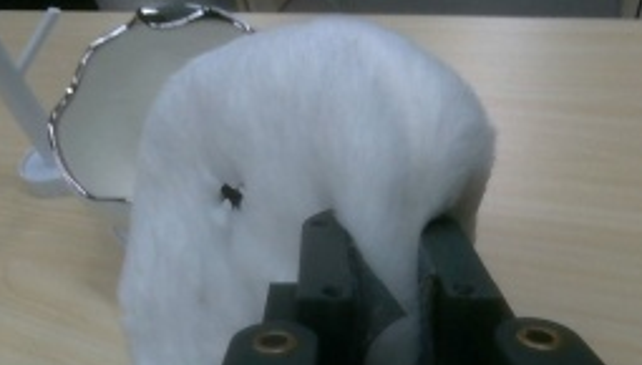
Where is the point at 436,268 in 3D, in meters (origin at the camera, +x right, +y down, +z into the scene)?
(0.018, 0.013, 0.084)

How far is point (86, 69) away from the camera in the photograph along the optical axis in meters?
0.284

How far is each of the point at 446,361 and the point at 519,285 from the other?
0.211 meters

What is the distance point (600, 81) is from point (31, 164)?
422mm

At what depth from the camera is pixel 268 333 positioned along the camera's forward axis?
0.072 meters

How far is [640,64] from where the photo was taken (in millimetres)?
399

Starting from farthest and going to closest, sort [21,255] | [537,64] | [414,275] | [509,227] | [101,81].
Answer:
[537,64], [21,255], [509,227], [101,81], [414,275]

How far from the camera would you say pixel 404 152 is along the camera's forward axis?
0.328 feet

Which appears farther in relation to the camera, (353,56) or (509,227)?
(509,227)

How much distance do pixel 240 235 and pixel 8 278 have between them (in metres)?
0.279

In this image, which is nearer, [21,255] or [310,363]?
[310,363]

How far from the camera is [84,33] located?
0.618m

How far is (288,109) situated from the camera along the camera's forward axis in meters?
0.118

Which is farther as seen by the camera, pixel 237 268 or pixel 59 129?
pixel 59 129

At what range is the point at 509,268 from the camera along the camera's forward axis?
28.1cm

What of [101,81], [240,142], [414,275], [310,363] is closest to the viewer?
[310,363]

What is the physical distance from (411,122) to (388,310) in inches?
1.38

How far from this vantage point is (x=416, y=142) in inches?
3.99

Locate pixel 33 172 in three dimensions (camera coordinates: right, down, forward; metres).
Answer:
(-0.212, -0.007, 0.406)

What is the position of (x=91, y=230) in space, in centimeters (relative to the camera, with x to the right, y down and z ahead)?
(-15.4, 3.2, 36.7)

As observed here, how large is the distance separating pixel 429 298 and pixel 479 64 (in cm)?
38.1

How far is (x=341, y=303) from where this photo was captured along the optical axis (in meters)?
0.077

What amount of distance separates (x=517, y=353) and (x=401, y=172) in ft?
0.135
